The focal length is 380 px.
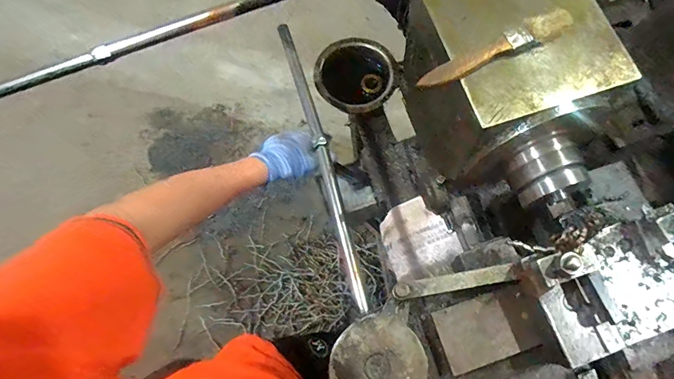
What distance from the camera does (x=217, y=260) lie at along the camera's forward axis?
1.344 metres

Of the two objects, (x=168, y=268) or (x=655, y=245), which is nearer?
(x=655, y=245)

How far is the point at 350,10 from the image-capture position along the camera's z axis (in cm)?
171.4

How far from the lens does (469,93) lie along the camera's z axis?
0.328m

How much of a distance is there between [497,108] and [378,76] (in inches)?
13.69

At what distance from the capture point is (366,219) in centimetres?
132.1

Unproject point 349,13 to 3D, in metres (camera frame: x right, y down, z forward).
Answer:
(0.063, -0.767, 1.723)

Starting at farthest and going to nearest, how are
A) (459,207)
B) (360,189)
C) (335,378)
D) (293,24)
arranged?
(293,24)
(360,189)
(459,207)
(335,378)

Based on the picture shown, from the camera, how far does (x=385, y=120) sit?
25.59 inches

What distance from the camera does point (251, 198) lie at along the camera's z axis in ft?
4.638

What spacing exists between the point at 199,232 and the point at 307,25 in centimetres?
96.3

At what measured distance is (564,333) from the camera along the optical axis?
341 mm

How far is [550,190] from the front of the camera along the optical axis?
1.134 feet

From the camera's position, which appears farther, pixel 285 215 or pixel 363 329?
pixel 285 215

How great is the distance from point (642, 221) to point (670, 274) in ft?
0.195

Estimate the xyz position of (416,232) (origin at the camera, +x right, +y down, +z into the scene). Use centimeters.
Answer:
(12.4, 6.7, 58.0)

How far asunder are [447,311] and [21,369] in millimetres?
341

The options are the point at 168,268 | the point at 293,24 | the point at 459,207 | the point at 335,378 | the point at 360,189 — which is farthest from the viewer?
the point at 293,24

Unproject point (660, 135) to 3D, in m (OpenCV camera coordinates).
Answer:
(0.463, -0.078, 0.505)

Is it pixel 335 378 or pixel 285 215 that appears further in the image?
pixel 285 215

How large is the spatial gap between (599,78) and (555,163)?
0.266 feet

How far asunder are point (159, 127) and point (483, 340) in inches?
59.30

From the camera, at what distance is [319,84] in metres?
0.659
